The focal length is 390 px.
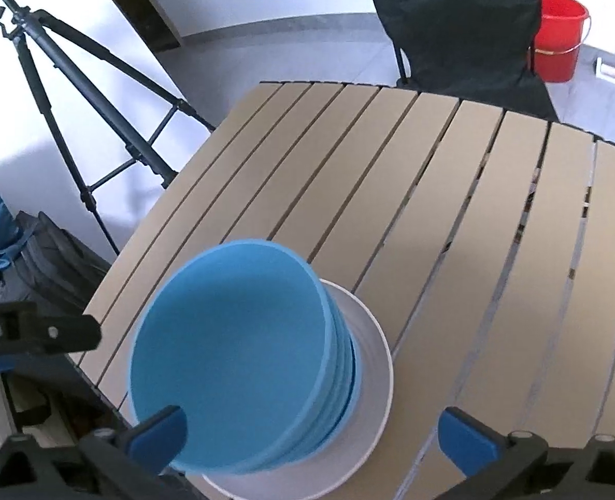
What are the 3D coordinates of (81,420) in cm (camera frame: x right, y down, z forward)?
(-47.7, 33.2, 63.7)

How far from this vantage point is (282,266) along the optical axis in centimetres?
22.9

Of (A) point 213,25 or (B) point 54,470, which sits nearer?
(B) point 54,470

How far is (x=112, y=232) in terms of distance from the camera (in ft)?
3.227

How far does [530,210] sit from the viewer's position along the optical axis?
32.3cm

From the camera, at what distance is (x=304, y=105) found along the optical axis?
1.729 feet

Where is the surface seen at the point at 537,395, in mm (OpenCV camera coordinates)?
(175, 103, 236)

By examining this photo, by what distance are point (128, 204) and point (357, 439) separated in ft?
3.181

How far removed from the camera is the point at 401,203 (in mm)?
376

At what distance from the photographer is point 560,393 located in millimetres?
230

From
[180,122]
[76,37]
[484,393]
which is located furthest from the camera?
[180,122]

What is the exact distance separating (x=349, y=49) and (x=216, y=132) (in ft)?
4.078

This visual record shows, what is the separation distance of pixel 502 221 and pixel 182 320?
0.289 m

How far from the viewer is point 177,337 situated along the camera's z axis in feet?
0.816

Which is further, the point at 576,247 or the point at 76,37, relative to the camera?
the point at 76,37

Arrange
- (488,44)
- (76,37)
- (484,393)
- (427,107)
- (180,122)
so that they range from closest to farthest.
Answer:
(484,393) → (427,107) → (76,37) → (488,44) → (180,122)

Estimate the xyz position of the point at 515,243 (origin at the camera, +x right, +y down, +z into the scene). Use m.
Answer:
(0.186, -0.013, 0.311)

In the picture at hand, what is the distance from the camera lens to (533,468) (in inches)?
2.51

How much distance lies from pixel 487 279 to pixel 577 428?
0.479 feet

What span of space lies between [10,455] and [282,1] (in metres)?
2.191

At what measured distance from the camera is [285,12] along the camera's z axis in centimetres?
181.4

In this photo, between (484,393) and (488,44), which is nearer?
(484,393)

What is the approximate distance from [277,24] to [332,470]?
2.213 metres
